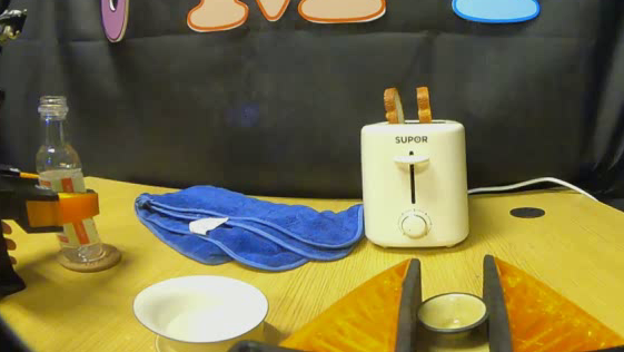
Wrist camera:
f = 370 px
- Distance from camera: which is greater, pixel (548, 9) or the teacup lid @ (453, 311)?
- pixel (548, 9)
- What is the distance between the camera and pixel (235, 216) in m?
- about 0.501 m
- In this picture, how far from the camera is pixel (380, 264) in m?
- about 0.410 m
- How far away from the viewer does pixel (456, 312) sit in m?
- about 0.112 m
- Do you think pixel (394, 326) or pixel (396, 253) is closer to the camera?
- pixel (394, 326)
